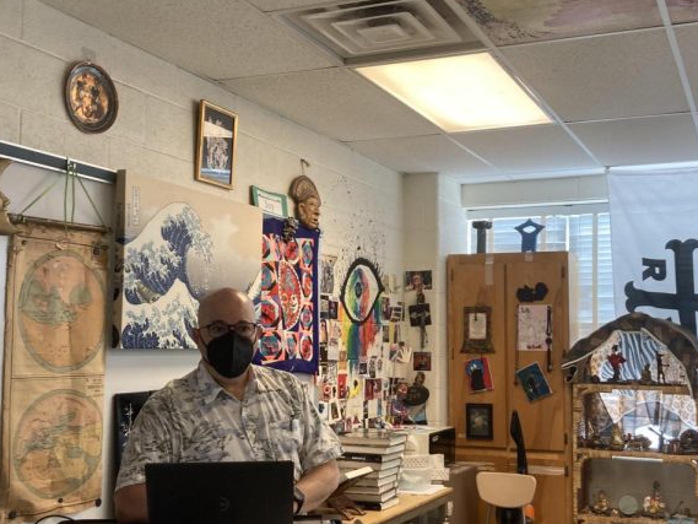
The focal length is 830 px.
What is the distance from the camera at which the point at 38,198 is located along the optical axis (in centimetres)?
282

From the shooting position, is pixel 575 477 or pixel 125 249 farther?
pixel 575 477

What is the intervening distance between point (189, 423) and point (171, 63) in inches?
65.3

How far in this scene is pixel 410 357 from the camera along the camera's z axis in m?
5.53

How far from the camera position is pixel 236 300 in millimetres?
2513

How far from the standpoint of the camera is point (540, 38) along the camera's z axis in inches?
123

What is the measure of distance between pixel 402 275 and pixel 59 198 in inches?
122

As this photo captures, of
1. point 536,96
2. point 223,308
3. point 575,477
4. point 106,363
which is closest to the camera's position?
point 223,308

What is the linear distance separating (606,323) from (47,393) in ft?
12.4

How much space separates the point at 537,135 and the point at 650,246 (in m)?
1.19

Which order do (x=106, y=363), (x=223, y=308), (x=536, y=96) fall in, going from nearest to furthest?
(x=223, y=308) → (x=106, y=363) → (x=536, y=96)

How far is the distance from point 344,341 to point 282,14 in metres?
2.25

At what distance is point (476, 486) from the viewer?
16.9ft

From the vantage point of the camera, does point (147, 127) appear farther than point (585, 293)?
No

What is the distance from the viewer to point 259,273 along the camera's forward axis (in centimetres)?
387

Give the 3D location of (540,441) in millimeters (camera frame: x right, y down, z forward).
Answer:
(1211, 1133, 5159)

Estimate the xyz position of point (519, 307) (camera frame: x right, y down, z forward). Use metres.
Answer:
(1.11, 0.30, 5.34)

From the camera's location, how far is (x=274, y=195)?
13.5ft

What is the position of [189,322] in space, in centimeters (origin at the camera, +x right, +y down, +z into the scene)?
(-65, 25, 340)

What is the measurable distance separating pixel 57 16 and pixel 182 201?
824 millimetres

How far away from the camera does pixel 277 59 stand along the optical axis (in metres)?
3.41

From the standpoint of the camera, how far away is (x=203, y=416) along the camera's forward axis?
2.46 m

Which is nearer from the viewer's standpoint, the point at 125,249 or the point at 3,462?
the point at 3,462
